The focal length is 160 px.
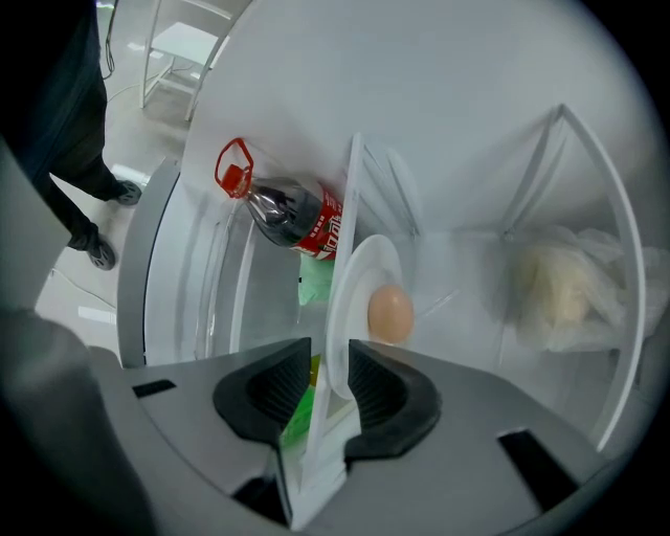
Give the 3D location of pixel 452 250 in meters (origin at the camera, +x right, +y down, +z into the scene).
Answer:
(0.250, -0.030, 0.290)

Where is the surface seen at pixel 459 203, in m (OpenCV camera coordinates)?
(0.193, -0.095, 0.200)

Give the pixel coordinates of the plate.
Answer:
(360, 274)

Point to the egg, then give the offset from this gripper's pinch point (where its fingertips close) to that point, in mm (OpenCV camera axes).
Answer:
(389, 312), offset (56, -11, 26)

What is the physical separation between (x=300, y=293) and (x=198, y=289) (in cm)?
21.6

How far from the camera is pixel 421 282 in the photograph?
31.8cm

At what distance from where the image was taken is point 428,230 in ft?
1.014

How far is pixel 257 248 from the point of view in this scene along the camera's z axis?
0.756 feet

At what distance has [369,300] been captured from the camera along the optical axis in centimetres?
14.2

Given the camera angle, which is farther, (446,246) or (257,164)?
(446,246)

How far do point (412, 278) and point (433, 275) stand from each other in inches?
1.80

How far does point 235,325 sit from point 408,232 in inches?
14.61

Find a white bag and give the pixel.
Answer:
(560, 288)

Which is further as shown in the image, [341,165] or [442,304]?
[442,304]

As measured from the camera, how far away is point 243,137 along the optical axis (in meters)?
0.141

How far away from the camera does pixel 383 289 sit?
14.4cm

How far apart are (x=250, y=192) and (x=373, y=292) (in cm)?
17.0

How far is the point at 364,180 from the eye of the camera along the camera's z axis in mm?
197

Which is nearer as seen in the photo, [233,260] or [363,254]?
[363,254]

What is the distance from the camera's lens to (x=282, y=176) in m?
0.207
